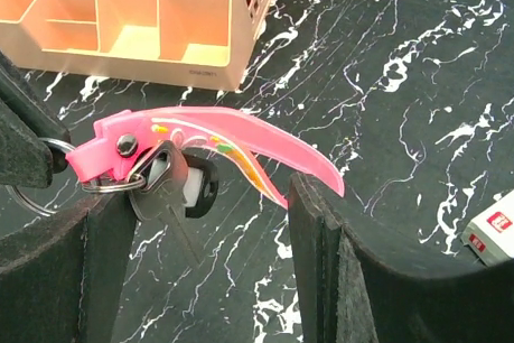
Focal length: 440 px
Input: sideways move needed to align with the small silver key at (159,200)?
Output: left by 16 millimeters
